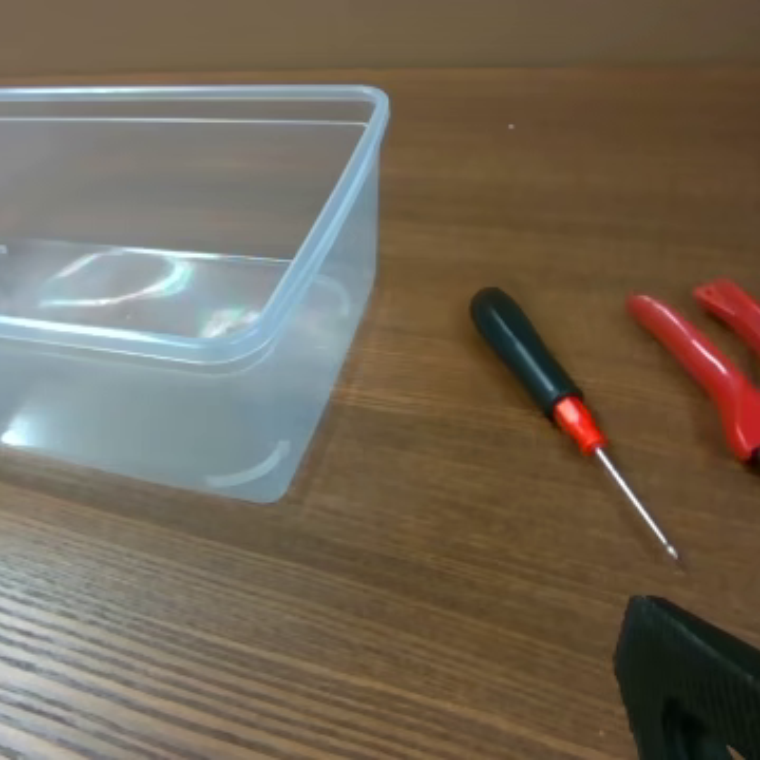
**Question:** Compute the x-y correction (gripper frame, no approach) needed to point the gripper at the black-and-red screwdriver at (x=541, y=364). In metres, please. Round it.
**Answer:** Right by 0.11 metres / down by 0.04 metres

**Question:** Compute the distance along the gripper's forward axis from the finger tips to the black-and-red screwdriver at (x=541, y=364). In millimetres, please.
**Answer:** 196 millimetres

